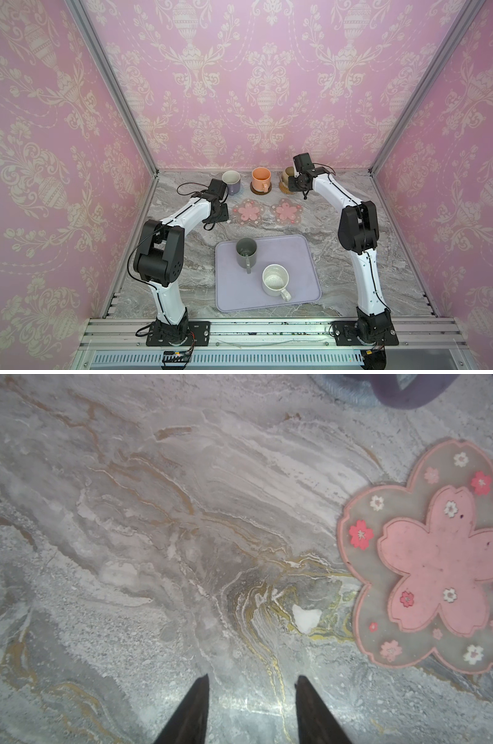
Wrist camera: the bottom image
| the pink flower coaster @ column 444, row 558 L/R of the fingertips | right |
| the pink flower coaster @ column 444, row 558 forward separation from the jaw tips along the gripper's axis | 76mm |
